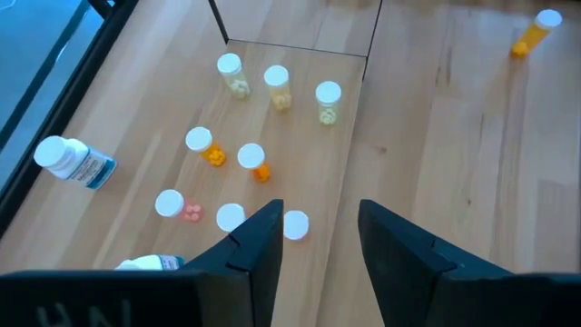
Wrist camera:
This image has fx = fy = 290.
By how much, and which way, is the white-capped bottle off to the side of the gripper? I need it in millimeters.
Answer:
8 mm to the left.
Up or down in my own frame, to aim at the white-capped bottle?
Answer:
Down.
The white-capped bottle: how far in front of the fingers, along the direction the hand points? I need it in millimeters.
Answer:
About 138 mm.
